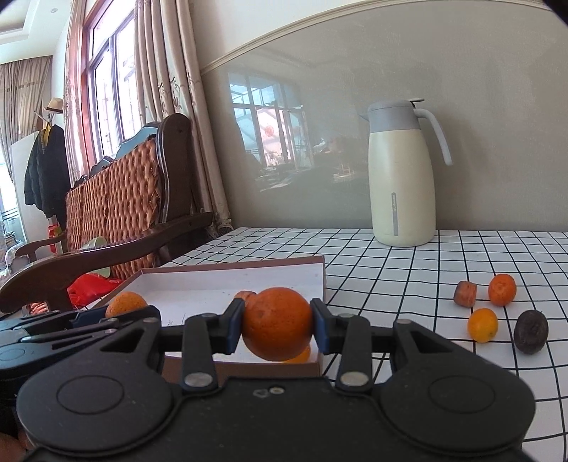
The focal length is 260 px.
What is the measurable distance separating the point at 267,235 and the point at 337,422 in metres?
0.639

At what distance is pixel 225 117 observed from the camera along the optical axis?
2.493 feet

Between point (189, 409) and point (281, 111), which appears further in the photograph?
point (281, 111)

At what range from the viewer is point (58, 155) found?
62.45 inches

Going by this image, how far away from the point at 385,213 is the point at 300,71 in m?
0.431

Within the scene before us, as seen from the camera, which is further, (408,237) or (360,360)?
(408,237)

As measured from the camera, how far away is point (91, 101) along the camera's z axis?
152.3 cm

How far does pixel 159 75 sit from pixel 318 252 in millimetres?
817

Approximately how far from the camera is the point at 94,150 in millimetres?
1644

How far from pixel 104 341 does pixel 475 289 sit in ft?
1.102

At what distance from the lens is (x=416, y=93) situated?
456mm

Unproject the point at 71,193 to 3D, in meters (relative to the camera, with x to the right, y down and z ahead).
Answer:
(-1.463, -0.335, 1.440)

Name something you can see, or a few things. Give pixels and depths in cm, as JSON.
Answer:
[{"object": "checked tablecloth", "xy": [391, 270], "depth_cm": 38.6}, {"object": "deeper orange fruit", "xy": [277, 323], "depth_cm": 11.2}]

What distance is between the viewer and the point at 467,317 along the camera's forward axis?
0.237m

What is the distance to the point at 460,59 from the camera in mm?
364

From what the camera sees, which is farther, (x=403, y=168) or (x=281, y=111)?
(x=281, y=111)

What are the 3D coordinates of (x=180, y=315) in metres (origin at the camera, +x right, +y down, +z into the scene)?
(-0.143, 0.108, 0.358)

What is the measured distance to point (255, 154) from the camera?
745mm
